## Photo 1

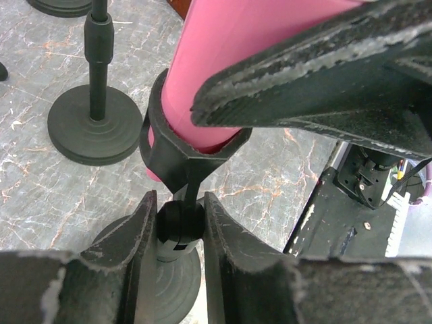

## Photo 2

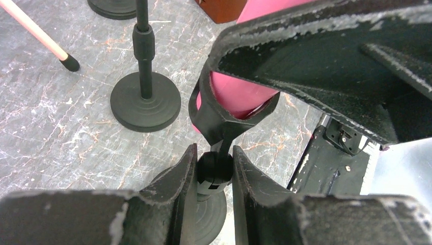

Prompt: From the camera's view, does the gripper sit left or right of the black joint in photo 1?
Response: Right.

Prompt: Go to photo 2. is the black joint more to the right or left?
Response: Left.

